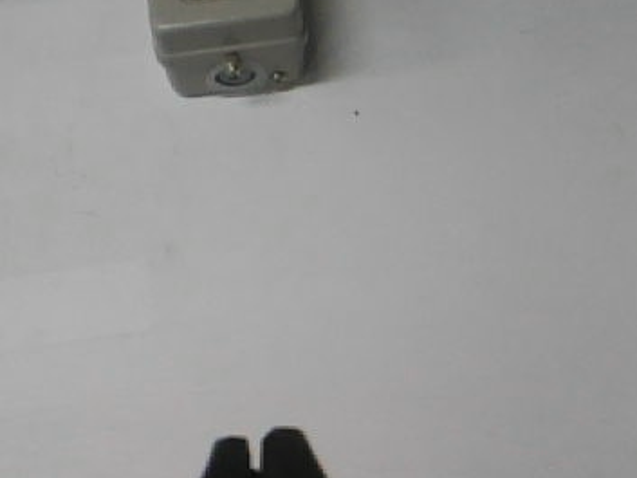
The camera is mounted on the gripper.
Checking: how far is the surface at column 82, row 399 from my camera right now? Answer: roughly 32.8 centimeters
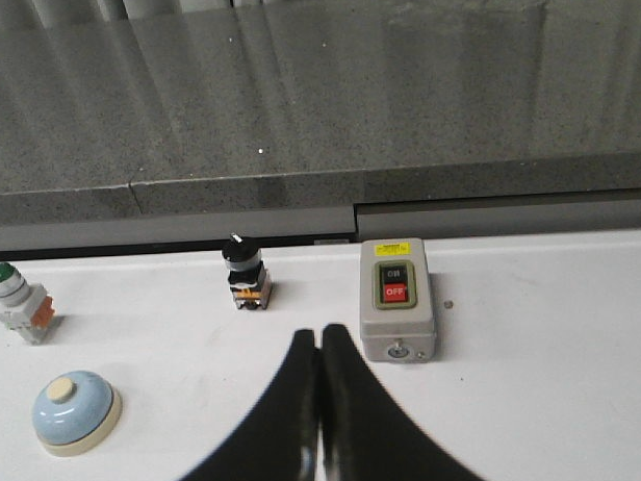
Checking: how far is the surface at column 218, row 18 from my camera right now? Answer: roughly 96.0 centimeters
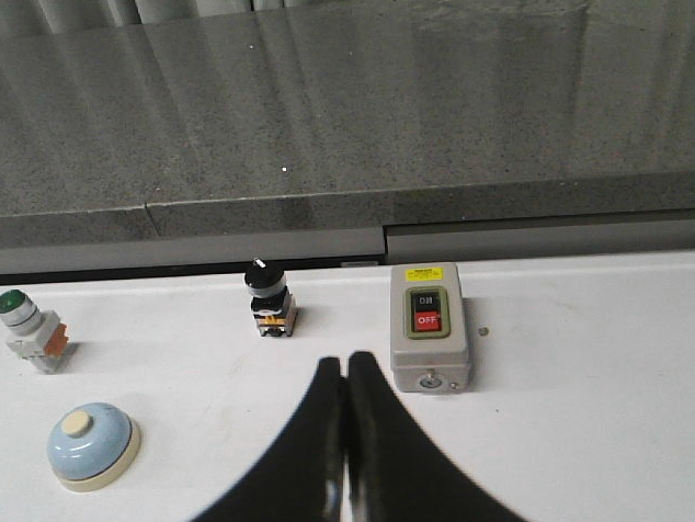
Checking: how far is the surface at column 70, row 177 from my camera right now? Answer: roughly 57.7 centimeters
